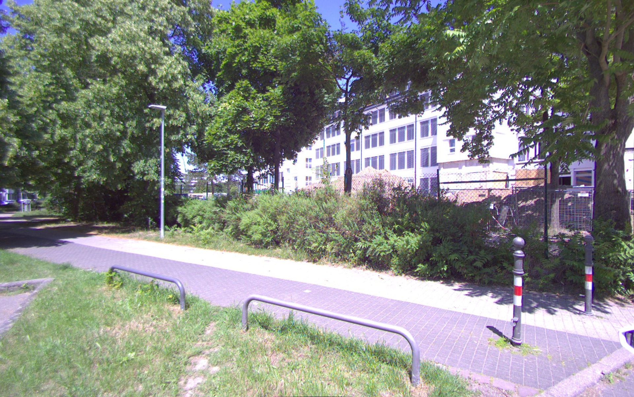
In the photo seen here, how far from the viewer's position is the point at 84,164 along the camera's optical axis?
490 inches

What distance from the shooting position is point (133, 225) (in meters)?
15.1

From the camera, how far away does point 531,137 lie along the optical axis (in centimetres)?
571

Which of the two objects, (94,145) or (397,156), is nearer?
(94,145)

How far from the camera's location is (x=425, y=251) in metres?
6.82

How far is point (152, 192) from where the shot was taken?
1579cm

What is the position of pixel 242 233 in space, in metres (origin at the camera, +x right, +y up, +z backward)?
(-2.47, -0.99, -10.42)

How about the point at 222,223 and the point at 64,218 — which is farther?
the point at 64,218

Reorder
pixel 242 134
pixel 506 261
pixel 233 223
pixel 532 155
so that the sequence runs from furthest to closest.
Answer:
pixel 242 134, pixel 233 223, pixel 506 261, pixel 532 155

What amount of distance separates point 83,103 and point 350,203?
11029 mm

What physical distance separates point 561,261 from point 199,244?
891 cm

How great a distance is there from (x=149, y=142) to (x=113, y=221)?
19.9 ft

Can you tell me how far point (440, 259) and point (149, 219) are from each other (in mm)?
13799

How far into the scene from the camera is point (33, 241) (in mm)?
10296

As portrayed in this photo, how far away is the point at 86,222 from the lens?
16461mm

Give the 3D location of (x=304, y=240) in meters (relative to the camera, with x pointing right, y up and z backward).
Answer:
(-0.39, -0.96, -8.28)

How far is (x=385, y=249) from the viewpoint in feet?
22.1

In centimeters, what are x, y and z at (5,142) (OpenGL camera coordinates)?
(-954, 171, -988)

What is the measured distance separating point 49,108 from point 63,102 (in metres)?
0.82

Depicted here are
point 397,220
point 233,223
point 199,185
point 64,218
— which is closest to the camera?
point 397,220

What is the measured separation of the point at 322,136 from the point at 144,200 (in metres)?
58.6

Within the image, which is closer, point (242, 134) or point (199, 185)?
point (242, 134)

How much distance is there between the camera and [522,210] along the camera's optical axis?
16.9 metres
